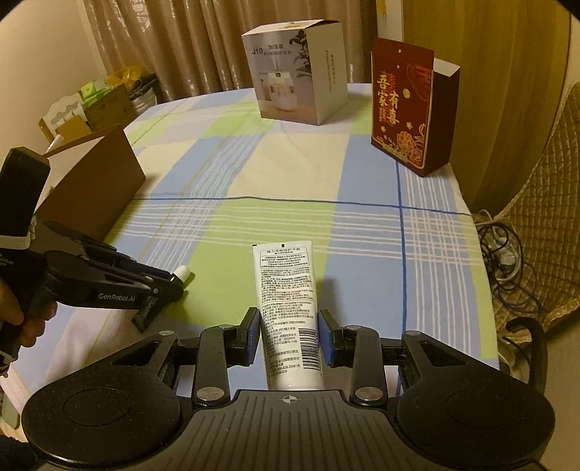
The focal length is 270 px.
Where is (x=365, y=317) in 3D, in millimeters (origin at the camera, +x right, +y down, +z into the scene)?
(67, 58, 220)

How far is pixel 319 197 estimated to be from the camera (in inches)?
12.78

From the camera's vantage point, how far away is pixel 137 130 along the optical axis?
0.61 m

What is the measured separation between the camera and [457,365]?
0.07 metres

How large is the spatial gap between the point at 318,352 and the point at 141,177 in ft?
1.43

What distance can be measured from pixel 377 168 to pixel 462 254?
0.17 m

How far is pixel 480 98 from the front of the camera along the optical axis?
49.5cm

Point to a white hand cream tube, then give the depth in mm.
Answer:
(288, 304), 142 mm

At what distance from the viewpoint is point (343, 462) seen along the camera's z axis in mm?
36

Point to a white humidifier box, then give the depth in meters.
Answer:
[301, 73], 0.372 meters

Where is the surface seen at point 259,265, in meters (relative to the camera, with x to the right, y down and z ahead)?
(-0.018, 0.009, 0.162)

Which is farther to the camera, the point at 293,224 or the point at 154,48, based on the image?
the point at 154,48

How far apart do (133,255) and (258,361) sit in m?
0.23

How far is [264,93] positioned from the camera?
0.45 m

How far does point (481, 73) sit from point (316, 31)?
0.48 m

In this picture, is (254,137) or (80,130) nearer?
(254,137)

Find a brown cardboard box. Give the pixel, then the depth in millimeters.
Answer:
(91, 181), 300 millimeters

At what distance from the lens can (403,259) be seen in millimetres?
252

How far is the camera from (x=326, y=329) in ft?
0.36

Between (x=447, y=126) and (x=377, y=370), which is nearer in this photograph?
(x=377, y=370)
